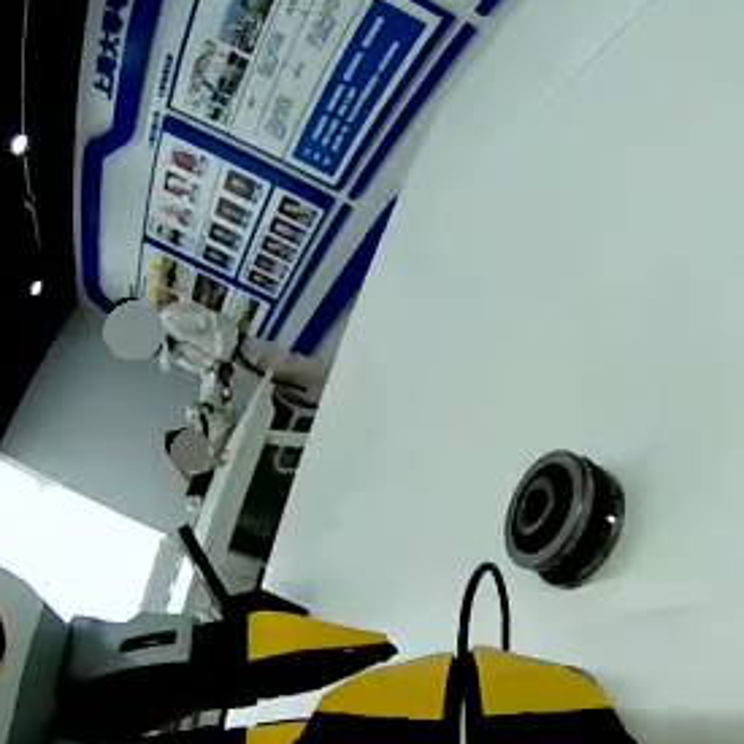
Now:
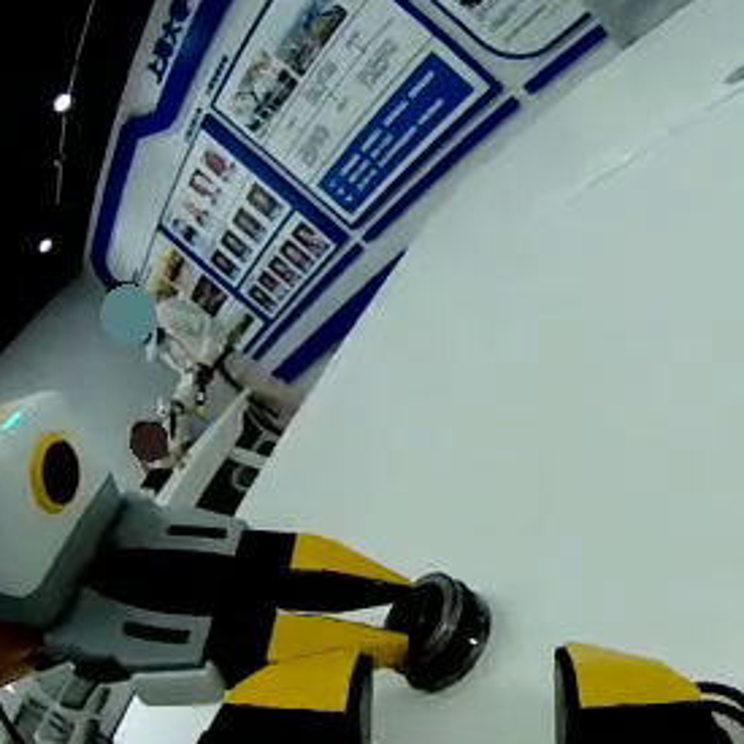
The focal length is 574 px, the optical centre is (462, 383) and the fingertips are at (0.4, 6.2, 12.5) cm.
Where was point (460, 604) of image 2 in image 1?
[591, 481]
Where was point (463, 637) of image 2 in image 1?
[601, 516]
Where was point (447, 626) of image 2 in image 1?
[581, 508]
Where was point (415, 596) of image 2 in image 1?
[537, 484]
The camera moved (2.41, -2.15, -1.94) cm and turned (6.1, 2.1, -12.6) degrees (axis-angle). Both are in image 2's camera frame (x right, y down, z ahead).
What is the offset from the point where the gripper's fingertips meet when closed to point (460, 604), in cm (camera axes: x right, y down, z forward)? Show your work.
Same point in image 1: (591, 481)
Lens distortion: small
With the camera's turn undone = (591, 481) rotated by (-6.1, -2.1, 12.6) degrees = (541, 568)
Parallax in x = 541 - 460 = 81 px
Pixels from centre = 541 - 462 = 79 px
Depth = (focal length * move right - pixels from centre * move ahead) / parallax = (574 * 2.41 - 79 * (-1.94)) / 81 = (1383.34 - (-153.26)) / 81 = 1536.6 / 81 = 19.0 cm
Right of the camera ~ -0.1 cm
Down from the camera ~ 7.7 cm
From the fingertips = (right, down, depth) - fingertips = (-0.1, 7.7, 19.0) - (0.4, 6.2, 12.5) = (-0.5, 1.5, 6.5) cm
Would the fingertips close on that exact spot? no
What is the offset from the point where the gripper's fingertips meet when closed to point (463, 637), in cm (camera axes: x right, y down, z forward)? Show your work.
Same point in image 1: (601, 516)
Lens distortion: large, but it has little effect on this depth
With the camera's turn undone = (601, 516) rotated by (-6.1, -2.1, 12.6) degrees = (543, 607)
Parallax in x = 543 - 463 = 80 px
Pixels from centre = 543 - 462 = 81 px
Depth = (focal length * move right - pixels from centre * move ahead) / parallax = (574 * 2.41 - 81 * (-1.94)) / 80 = (1383.34 - (-157.14)) / 80 = 1540.48 / 80 = 19.3 cm
Right of the camera ~ 0.0 cm
Down from the camera ~ 9.1 cm
From the fingertips = (right, down, depth) - fingertips = (0.0, 9.1, 19.3) - (0.4, 6.2, 12.5) = (-0.4, 2.9, 6.8) cm
Would the fingertips close on that exact spot? no
